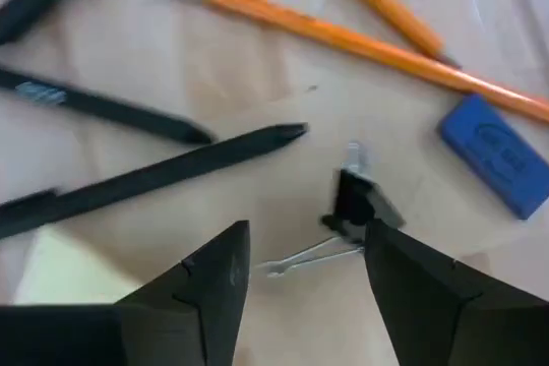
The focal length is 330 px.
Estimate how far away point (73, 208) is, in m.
0.133
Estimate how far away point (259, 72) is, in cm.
14.6
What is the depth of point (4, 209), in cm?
13.7
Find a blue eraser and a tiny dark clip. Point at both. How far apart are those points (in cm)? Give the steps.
Blue eraser: pixel (497, 154), depth ≈ 12.9 cm
Tiny dark clip: pixel (356, 206), depth ≈ 12.9 cm
Offset in the image plane ≈ 6.0 cm
Depth offset = 12.9 − 12.9 = 0.0 cm
Distance = √(offset in the image plane² + depth offset²) = √(6.0² + 0.0²) = 6.0 cm
